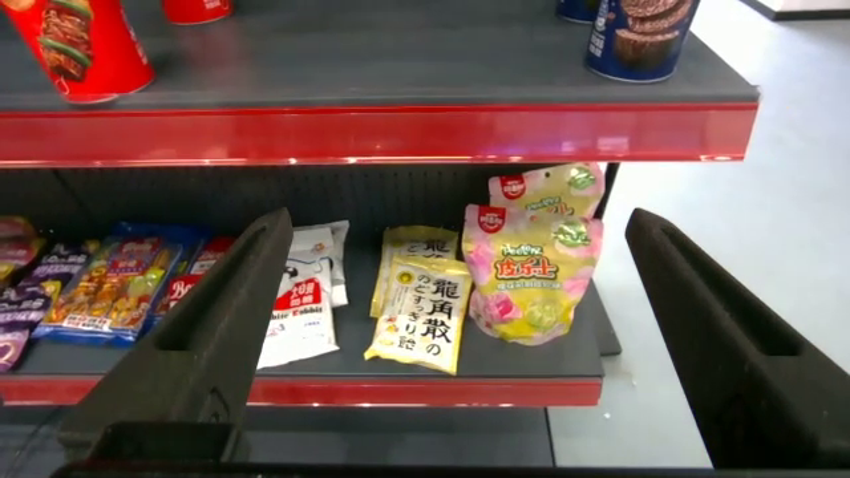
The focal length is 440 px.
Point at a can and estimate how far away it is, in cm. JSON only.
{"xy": [642, 27], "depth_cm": 29.7}
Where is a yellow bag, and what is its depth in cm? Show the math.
Position in the image: (423, 314)
Edges: (383, 305), (462, 318)
Span in the image = √((462 − 383)² + (318 − 305)²) = 80 px
True span ≈ 12.1 cm
Depth = focal length × true span ÷ span in the image = 440 × 12.1 ÷ 80 = 66.5 cm
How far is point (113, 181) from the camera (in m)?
0.76
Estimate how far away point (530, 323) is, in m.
0.62
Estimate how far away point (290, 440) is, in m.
0.96
